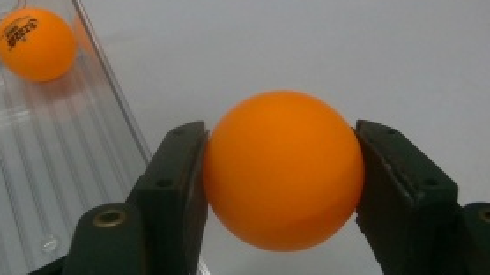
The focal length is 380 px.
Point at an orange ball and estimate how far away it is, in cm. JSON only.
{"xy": [282, 170], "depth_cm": 7.2}
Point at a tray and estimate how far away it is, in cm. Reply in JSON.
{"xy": [2, 150], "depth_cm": 20.2}
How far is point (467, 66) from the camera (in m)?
0.295
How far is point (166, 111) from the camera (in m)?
0.231
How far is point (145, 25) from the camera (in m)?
0.265
